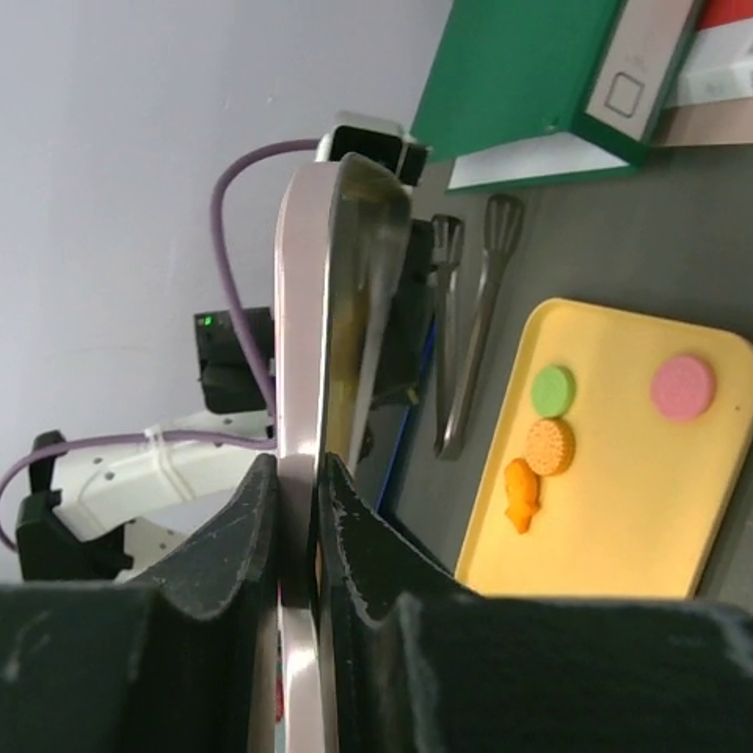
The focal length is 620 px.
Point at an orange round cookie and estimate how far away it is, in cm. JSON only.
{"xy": [549, 447], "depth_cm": 50.3}
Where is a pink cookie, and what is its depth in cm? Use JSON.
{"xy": [683, 391], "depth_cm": 40.5}
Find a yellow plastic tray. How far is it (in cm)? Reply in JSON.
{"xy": [626, 524], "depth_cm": 43.7}
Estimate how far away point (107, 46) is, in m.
0.744
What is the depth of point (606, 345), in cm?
47.6
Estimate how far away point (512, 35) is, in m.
0.491
